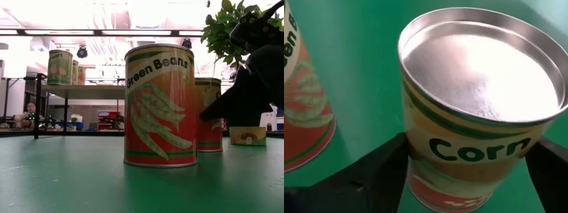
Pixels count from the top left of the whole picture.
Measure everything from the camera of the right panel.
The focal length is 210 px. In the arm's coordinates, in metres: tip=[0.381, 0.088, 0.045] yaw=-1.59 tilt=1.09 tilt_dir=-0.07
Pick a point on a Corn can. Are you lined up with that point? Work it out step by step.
Corn can: pixel (486, 77)
Going straight down, the gripper lands at: (472, 143)
Offset right in the image ≈ -0.001 m
Offset up in the image ≈ 0.004 m
Image right, in the arm's axes = (cos(yaw), sin(yaw)) = (cos(-1.59), sin(-1.59)) = (-0.019, -1.000)
Image up, in the arm's axes = (-sin(yaw), cos(yaw)) = (1.000, -0.019)
Move = offset right × image right + offset up × image up = -0.001 × (-0.019, -1.000) + 0.004 × (1.000, -0.019) = (0.004, 0.001) m
Goal = tip + move = (0.381, 0.088) + (0.004, 0.001) = (0.385, 0.089) m
Distance to move = √(0.004² + 0.001²) = 0.004 m
Lined up (within 0.02 m)? 0.004 < 0.02, so yes
